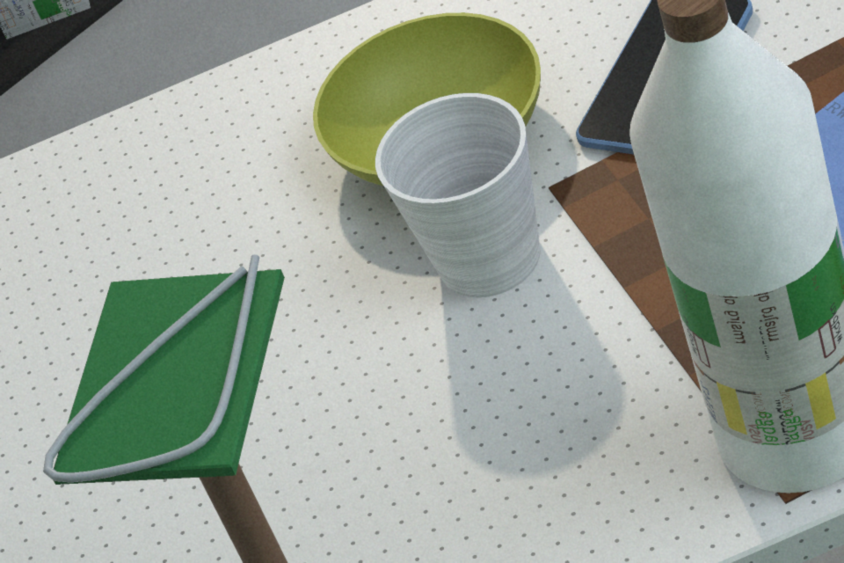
Camera distance of the bottle at 747,244 (meters)?
Answer:
1.22 m.
Could you estimate how far the bowl at 418,77 is from the camera (meters)?
Answer:
1.65 m.
What's the as-the-crow-flies distance from the bottle at 747,244 to the surface at 129,349 (meters)?
Answer:
0.30 m.
Can you tell how far the cup at 455,162 is from the camera (meters)?
Answer:
1.52 m.
Need depth of the surface at 599,413 from the camera. I need it in meters.
Answer:
1.43 m.
Range to the surface at 178,318 (meters)?
Answer:
1.22 m.
Distance of the surface at 676,346 from the lens (meters)?
Answer:
1.44 m.
Tell me how far into the scene the surface at 827,161 sits, measured from the camera. I need it in meters.
Answer:
1.50 m.
